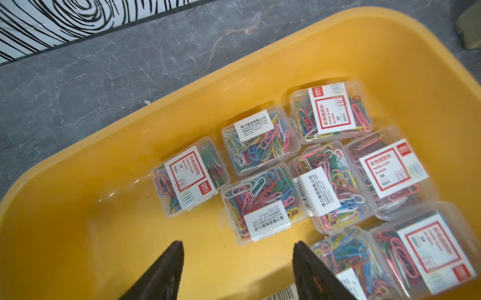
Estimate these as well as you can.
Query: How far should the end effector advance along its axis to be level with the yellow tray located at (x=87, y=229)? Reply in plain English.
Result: Ignoring sideways offset, the yellow tray is ahead of the fingertips along the approach axis by 2.1 inches.
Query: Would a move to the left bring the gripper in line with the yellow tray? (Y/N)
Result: Y
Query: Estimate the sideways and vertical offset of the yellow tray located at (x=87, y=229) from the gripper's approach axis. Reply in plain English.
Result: To center the yellow tray located at (x=87, y=229) on the tool axis, the gripper moves 5.9 inches to the left and 2.1 inches down.
